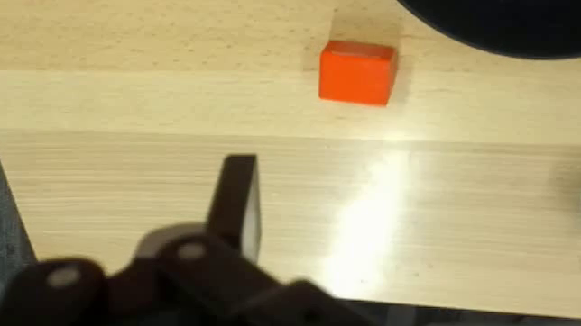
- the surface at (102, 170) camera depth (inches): 17.8
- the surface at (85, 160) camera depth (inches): 17.8
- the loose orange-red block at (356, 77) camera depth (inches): 13.6
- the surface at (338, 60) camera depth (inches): 13.5
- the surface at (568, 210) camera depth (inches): 14.6
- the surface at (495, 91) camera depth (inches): 13.7
